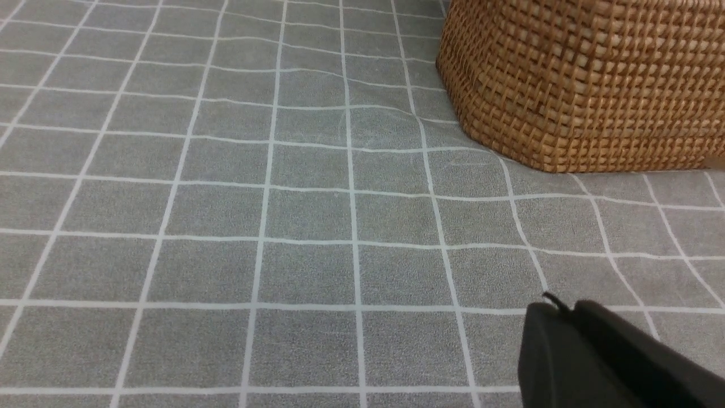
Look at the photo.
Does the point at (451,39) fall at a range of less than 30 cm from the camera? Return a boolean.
false
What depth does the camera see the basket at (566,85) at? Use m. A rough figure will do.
~0.29 m
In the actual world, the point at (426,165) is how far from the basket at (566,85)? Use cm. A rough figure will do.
~9 cm
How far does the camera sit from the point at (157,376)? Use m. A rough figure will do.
~0.20 m
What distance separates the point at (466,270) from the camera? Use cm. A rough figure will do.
~26 cm
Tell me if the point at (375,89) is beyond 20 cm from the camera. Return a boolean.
true
